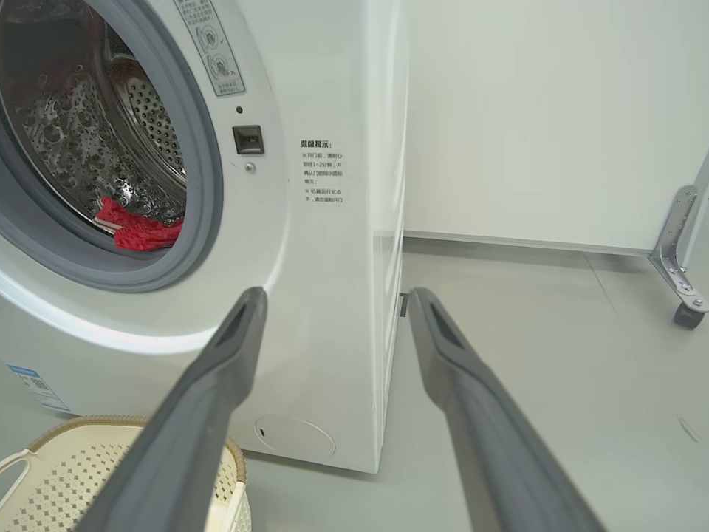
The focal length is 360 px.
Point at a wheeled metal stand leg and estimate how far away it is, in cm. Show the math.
Location: (689, 315)
Opposite edges: (672, 207), (684, 327)
Span in the image = √((684 - 672)² + (327 - 207)²) = 121 px
True span ≈ 23.8 cm
Distance = focal length · true span / span in the image = 360 · 23.8 / 121 = 70.8 cm
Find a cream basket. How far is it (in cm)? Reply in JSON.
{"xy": [72, 457], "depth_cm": 44.1}
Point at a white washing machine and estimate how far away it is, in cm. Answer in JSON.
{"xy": [207, 111], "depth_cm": 26.0}
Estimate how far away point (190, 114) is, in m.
0.259
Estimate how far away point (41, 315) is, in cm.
43.0
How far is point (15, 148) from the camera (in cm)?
40.5
